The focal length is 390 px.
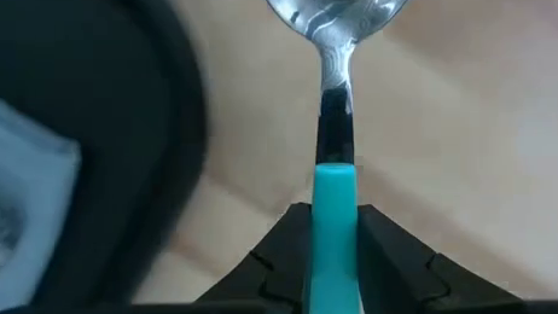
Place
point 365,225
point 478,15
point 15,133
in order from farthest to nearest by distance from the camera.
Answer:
point 15,133
point 478,15
point 365,225

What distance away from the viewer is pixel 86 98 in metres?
0.172

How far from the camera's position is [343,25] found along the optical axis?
0.091m

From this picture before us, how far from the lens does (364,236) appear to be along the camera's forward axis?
0.088 metres

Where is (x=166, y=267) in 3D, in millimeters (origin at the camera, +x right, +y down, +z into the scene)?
(-53, 53, 190)

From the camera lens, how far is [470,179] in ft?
0.508

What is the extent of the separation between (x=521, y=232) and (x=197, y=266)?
0.472 feet

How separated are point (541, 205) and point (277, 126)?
11.3 centimetres

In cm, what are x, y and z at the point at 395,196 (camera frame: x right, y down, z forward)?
(4.9, 1.7, 16.3)

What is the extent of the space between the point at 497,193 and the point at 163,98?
0.142 metres

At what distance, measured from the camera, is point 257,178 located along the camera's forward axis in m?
0.169

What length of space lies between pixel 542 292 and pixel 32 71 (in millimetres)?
240

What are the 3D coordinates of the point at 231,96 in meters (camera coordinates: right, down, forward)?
(-0.019, -0.025, 0.161)

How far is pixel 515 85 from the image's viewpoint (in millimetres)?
141

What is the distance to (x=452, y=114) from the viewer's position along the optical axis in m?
0.149

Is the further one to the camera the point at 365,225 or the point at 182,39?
the point at 182,39

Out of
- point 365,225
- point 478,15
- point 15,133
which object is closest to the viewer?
point 365,225

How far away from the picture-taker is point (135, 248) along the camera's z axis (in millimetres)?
183

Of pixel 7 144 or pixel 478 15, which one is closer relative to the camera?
pixel 478 15

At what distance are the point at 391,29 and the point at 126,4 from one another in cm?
10.2

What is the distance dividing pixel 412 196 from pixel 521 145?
0.152 ft

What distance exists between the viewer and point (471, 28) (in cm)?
13.9

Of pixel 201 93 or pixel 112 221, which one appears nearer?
pixel 201 93
